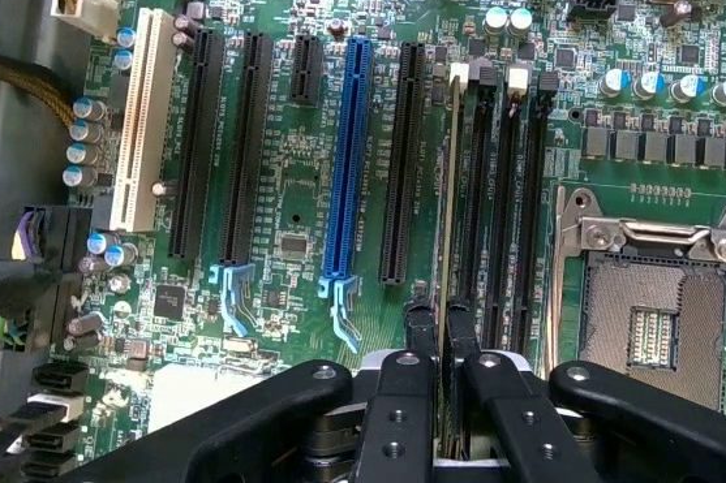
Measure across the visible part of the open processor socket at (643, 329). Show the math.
Real size ≈ 4.9 cm
Endpoints: (585, 324), (724, 336)
Apparent size = √((724 − 585)² + (336 − 324)²) = 140 px
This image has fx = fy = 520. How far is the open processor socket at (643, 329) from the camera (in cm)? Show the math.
Distance = focal length × real size ÷ apparent size = 520 × 4.9 ÷ 140 = 18.2 cm
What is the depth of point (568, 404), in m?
0.097
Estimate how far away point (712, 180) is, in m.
0.187
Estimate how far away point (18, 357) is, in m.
0.196
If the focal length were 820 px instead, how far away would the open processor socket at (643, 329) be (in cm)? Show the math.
Distance = focal length × real size ÷ apparent size = 820 × 4.9 ÷ 140 = 28.7 cm
